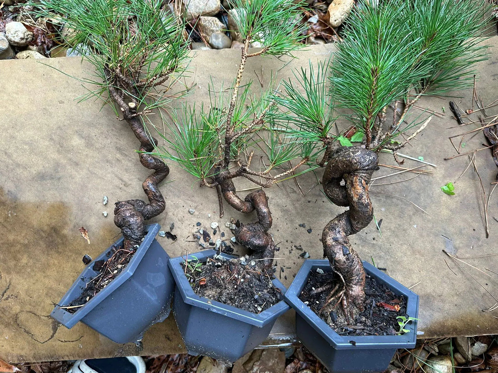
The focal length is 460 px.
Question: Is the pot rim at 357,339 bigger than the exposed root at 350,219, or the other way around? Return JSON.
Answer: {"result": "exposed root"}

